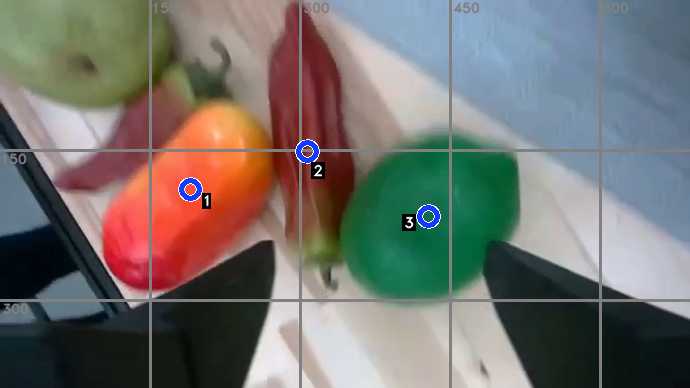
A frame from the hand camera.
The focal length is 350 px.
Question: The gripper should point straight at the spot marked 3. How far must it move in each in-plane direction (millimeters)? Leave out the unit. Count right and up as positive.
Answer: 19, 4

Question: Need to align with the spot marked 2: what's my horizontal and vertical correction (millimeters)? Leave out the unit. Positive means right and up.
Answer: -29, 16

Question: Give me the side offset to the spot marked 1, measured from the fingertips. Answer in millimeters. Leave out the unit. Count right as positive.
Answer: -87

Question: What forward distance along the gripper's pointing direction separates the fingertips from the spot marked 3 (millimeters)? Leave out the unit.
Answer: 20

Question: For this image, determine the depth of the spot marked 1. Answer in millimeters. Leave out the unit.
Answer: 172

